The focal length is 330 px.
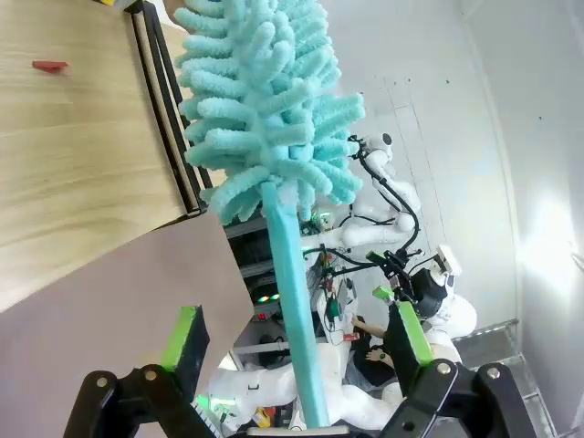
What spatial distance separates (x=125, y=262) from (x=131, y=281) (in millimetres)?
43

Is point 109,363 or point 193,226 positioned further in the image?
point 193,226

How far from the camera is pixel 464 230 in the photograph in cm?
239.3

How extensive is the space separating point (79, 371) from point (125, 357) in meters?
0.12

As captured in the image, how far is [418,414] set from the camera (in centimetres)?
7.2

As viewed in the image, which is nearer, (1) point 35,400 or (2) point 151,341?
(1) point 35,400

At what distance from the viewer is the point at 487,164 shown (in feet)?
7.30

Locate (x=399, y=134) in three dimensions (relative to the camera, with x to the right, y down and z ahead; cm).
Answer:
(86.7, -69.3, 234.3)

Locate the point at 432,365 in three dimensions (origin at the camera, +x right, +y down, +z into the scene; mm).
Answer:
(46, 43, 90)

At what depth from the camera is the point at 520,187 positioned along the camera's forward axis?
2117 mm

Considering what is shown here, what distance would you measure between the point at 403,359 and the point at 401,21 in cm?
276.3

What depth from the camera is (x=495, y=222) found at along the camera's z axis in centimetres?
230.4

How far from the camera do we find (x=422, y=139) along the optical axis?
2315mm

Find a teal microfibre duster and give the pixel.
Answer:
[265,109]

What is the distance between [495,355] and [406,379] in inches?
119.12

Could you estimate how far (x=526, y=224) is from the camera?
2116 mm

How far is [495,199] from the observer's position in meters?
2.26

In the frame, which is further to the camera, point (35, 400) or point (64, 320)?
point (64, 320)
